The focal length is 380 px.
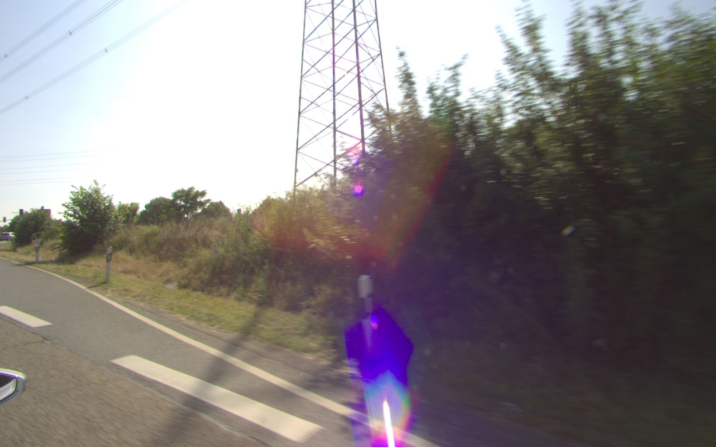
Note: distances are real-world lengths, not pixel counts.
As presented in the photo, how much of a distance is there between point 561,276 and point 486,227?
1.38 meters

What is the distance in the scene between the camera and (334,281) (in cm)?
800

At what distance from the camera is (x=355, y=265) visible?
623cm

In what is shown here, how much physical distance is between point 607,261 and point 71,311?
9272 mm

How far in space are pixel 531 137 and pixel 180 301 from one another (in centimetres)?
789

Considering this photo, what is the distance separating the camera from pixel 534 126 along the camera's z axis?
519 cm

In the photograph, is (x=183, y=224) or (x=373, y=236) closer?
(x=373, y=236)

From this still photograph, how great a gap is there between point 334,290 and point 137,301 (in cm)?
474

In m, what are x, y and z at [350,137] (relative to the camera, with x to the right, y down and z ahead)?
(-0.12, -1.49, 6.86)

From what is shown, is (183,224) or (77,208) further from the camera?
(77,208)

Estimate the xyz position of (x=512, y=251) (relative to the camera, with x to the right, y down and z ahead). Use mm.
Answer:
(2114, 367, 5126)

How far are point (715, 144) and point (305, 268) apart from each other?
302 inches

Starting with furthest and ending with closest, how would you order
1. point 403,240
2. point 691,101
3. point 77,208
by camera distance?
point 77,208 → point 403,240 → point 691,101

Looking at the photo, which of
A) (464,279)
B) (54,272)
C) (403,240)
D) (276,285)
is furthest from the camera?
(54,272)

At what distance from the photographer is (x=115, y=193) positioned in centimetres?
2547

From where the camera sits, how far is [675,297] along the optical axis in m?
3.94

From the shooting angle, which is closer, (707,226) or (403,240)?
(707,226)

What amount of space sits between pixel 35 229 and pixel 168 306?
43958 mm

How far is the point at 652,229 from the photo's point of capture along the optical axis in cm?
416

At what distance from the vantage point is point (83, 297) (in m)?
9.02

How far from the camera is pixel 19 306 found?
7.88 meters

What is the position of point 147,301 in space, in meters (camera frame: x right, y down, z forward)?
(-4.82, 1.72, 8.67)

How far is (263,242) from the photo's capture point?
38.2 ft
